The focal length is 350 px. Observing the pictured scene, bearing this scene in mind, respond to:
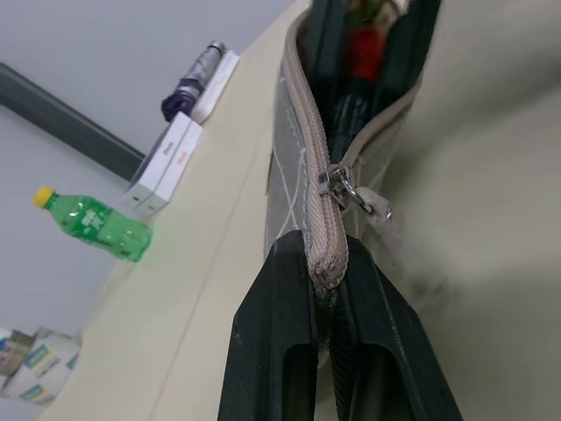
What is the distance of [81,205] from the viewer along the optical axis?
0.458 metres

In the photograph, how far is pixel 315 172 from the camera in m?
0.084

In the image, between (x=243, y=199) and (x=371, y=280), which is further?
(x=243, y=199)

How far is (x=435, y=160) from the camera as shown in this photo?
0.165m

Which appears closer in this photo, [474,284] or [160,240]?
[474,284]

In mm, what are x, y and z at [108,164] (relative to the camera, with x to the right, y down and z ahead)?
(-448, -125, 895)

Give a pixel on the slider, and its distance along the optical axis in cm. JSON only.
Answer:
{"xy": [337, 180], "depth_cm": 8.1}

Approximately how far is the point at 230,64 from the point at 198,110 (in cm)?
15.2

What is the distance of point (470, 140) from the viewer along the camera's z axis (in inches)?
6.09

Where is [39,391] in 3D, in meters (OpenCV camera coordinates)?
(-0.314, 0.234, 0.445)

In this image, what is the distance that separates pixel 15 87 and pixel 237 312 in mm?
974

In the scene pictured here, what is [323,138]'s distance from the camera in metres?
0.093

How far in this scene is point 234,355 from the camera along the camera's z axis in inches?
2.39

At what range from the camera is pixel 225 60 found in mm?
719

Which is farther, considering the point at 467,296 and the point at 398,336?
the point at 467,296

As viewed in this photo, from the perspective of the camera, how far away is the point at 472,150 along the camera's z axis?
150mm

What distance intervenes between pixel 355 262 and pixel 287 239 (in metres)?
0.017

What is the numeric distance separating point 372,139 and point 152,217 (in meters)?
0.513
